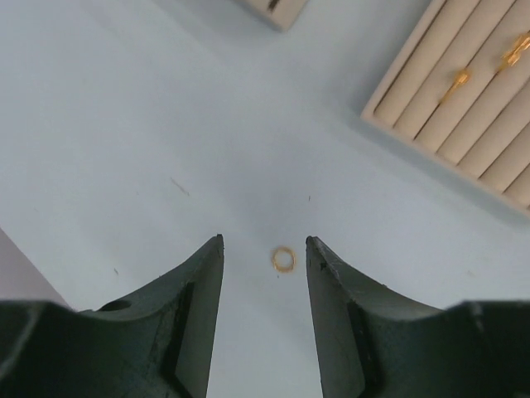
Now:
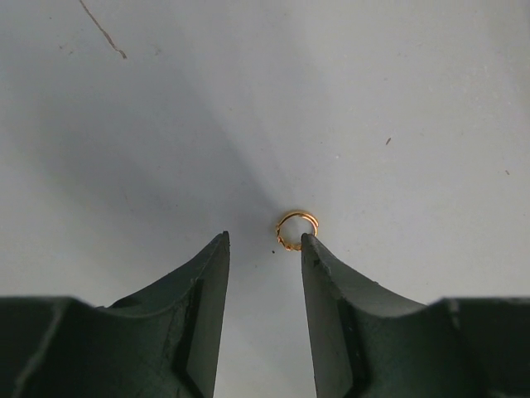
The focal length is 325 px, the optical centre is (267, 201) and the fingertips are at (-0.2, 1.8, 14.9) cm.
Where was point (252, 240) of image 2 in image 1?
[252, 264]
